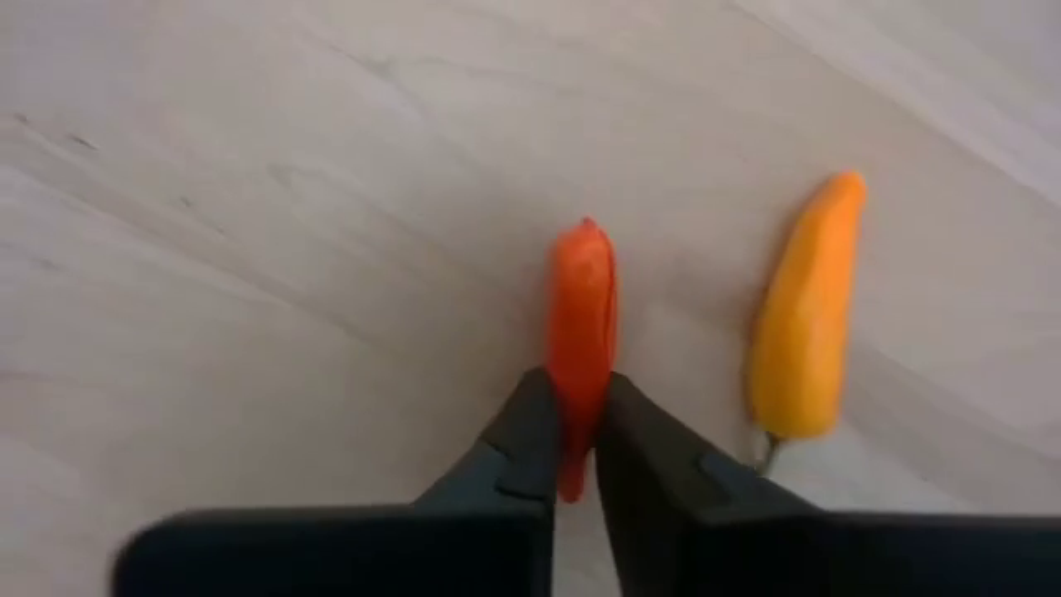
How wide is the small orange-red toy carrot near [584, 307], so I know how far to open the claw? 1.2 cm
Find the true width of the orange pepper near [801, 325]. 1.6 cm
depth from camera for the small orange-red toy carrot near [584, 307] 9.4 cm
